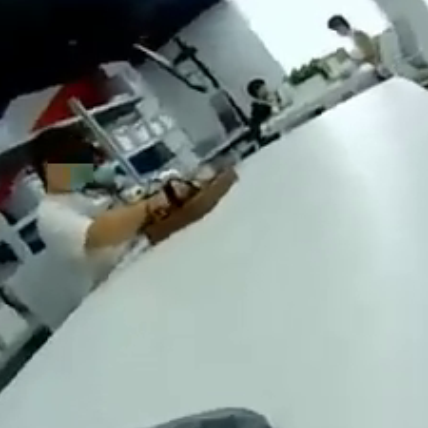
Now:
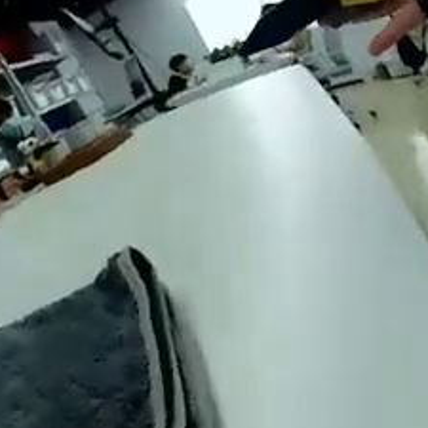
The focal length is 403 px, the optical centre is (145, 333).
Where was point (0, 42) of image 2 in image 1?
[76, 88]
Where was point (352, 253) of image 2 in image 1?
out of view
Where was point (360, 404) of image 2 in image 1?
out of view
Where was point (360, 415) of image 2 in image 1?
out of view
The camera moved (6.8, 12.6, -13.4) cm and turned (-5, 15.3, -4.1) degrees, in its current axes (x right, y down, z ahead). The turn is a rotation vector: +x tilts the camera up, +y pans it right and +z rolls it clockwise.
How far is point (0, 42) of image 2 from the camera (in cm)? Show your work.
In image 1: (76, 88)
Lens distortion: too large to triangulate
Depth ≈ 376.8 cm
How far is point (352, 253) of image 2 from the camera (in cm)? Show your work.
In image 1: out of view, so can't triangulate
Depth ≈ 19.8 cm
